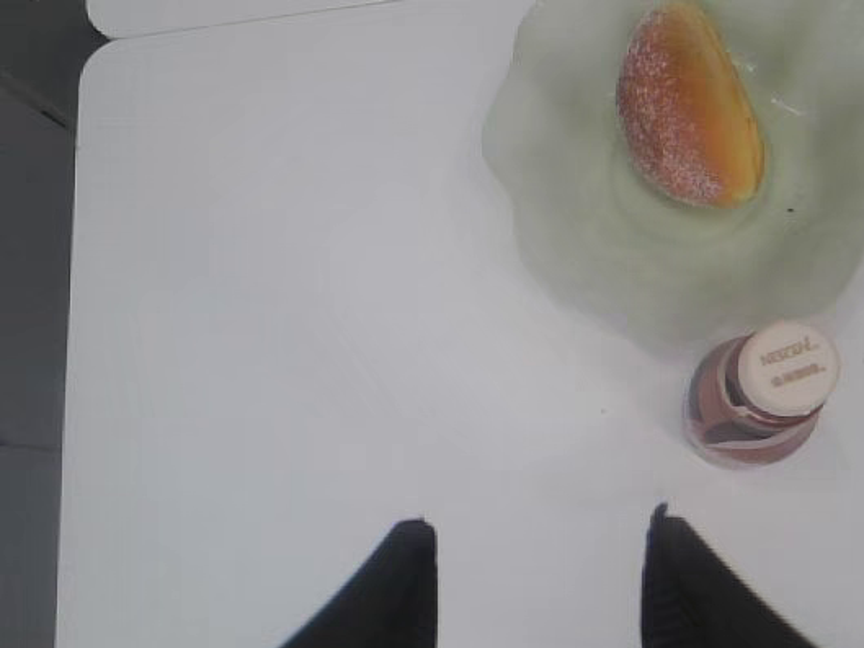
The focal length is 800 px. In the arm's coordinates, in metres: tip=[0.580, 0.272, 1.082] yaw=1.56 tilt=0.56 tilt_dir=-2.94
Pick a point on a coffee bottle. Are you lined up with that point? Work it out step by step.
Coffee bottle: at (761, 395)
Where the gripper would land: (606, 530)
Offset right in the picture ≈ 0.058 m
Offset up in the picture ≈ 0.050 m
Picture right, in the arm's axes = (cos(yaw), sin(yaw)) = (cos(1.56), sin(1.56)) = (0.011, 1.000)
Picture up, in the arm's axes = (-sin(yaw), cos(yaw)) = (-1.000, 0.011)
Move = offset right · picture right + offset up · picture up = 0.058 · (0.011, 1.000) + 0.050 · (-1.000, 0.011) = (-0.049, 0.059) m
New position = tip + move = (0.580, 0.272) + (-0.049, 0.059) = (0.531, 0.331) m
Distance to move = √((-0.049)² + 0.059²) = 0.077 m
Lined up (within 0.02 m)? 0.077 ≥ 0.02, so no
